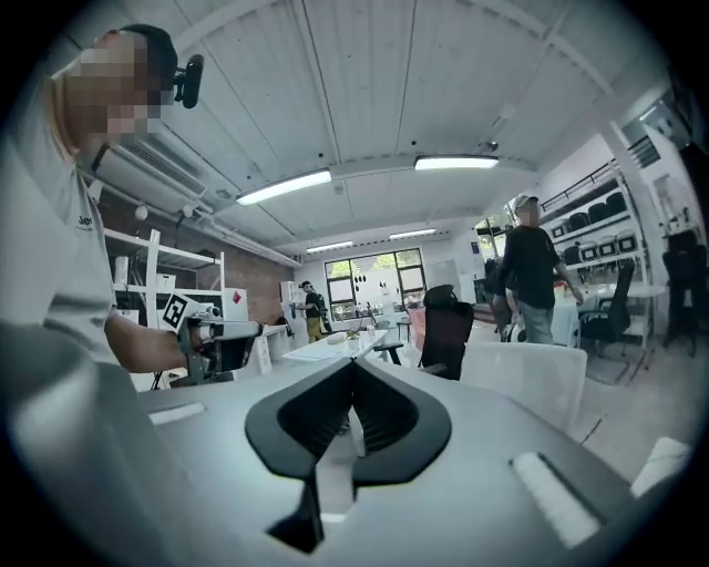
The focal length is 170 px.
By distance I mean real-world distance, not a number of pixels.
- Distance (the spot at pixel (329, 291), the spot at pixel (351, 199)): 2.9 meters
- more distant of the spot at pixel (297, 179) / the spot at pixel (351, 199): the spot at pixel (351, 199)
- the spot at pixel (261, 358) distance to camera: 2.7 meters
